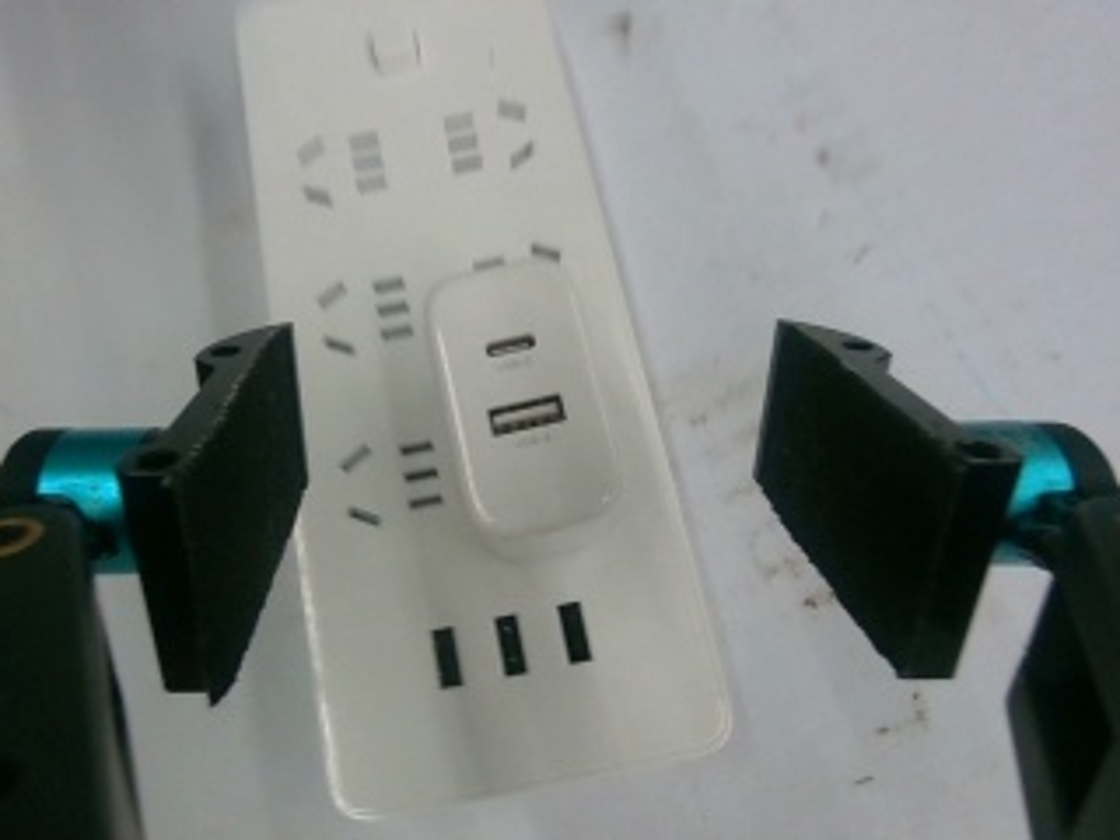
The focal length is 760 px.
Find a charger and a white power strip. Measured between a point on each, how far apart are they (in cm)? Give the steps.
Charger: at (519, 393), depth ≈ 17.8 cm
White power strip: at (512, 628), depth ≈ 16.3 cm
Difference in the image plane ≈ 5.1 cm
Depth difference = 17.8 - 16.3 = 1.5 cm
Straight-line distance = √(difference in the image plane² + depth difference²) = √(5.1² + 1.5²) = 5.3 cm
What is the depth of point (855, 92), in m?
0.23
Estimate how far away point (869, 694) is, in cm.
18.2
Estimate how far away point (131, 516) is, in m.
0.08
